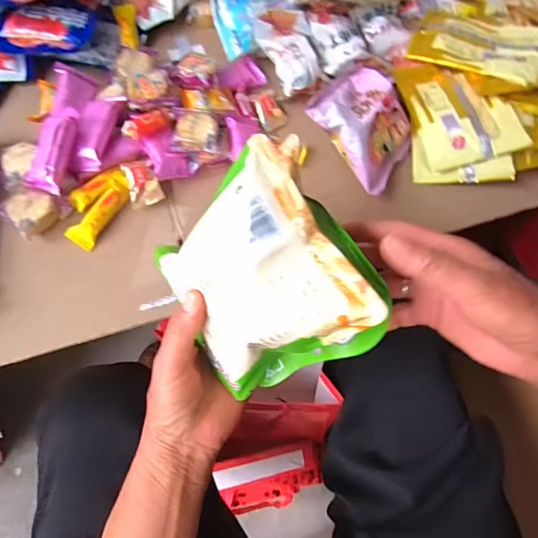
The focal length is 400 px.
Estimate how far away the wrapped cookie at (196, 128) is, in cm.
41.6
